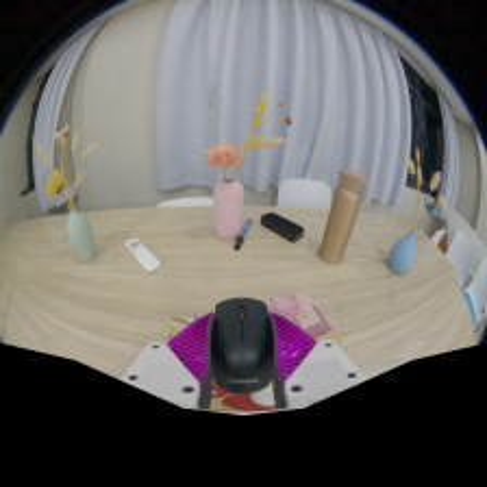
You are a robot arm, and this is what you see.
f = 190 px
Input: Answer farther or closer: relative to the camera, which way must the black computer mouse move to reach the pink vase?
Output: farther
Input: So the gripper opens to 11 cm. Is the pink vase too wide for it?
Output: no
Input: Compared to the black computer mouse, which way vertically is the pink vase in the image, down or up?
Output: up
